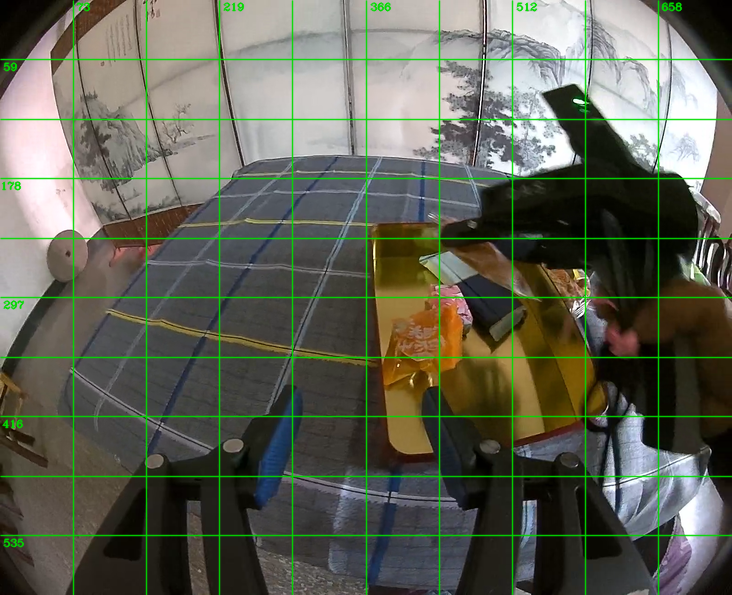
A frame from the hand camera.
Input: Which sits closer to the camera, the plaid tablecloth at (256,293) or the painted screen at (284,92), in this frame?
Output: plaid tablecloth
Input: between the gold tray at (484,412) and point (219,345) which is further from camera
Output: point (219,345)
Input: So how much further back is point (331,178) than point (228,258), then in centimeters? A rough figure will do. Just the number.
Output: 17
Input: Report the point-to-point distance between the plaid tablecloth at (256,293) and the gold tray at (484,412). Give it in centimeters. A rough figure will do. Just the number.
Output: 27
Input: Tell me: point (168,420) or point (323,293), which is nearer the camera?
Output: point (168,420)
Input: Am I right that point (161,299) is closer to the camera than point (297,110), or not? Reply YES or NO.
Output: YES.
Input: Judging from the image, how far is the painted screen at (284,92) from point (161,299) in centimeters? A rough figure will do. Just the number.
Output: 104
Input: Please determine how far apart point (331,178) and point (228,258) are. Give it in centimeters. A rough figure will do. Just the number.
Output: 29
